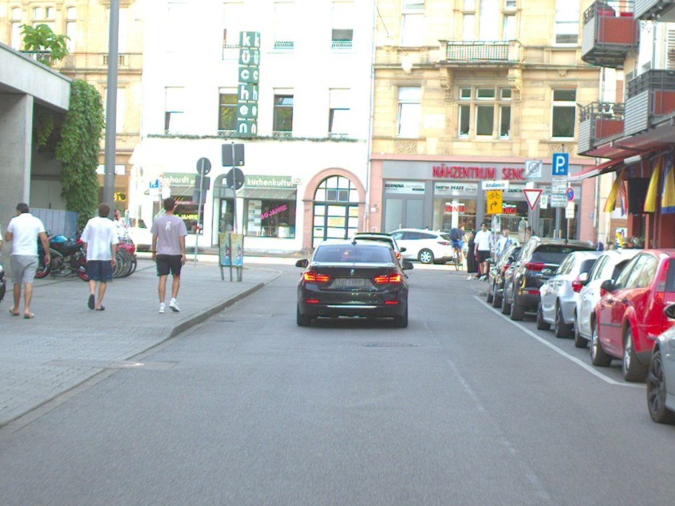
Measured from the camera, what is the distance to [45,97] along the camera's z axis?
149 feet

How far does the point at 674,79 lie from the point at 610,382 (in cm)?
2373

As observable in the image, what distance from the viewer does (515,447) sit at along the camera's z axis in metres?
14.0

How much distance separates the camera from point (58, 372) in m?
19.9

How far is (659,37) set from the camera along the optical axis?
54.5m

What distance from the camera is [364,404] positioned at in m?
17.1

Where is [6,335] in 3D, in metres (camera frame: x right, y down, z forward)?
(-4.23, 1.05, 25.29)

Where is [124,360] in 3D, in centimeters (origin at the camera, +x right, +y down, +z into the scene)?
(-237, 119, 2197)

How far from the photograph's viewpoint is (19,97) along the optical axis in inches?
1781

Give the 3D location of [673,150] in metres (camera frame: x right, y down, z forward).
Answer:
(8.71, -2.66, 50.74)

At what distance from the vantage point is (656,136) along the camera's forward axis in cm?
4846

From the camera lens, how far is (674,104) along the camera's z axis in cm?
4374

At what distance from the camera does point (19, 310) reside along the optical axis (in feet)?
101
